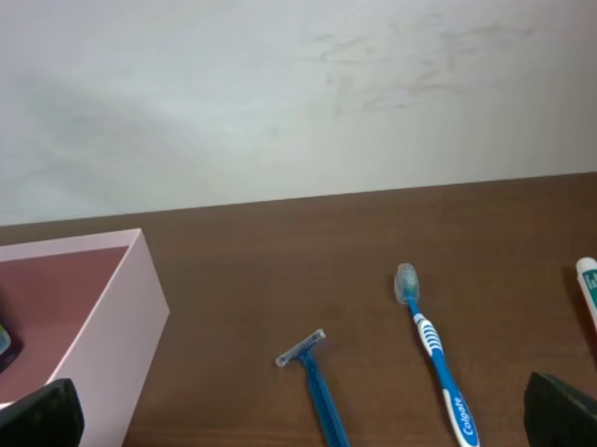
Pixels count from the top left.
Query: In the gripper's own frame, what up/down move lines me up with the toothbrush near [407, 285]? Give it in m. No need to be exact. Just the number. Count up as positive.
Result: -0.12
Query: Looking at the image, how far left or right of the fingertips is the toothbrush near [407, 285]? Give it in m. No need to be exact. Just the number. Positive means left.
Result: -0.10
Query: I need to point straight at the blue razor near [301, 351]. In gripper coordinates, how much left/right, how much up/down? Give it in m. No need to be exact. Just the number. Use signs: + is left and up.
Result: -0.01, -0.15
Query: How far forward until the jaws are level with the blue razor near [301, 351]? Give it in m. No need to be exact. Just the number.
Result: 0.21
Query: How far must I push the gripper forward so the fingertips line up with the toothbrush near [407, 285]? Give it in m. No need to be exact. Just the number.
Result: 0.26
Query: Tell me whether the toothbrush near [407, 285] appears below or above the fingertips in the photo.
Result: above
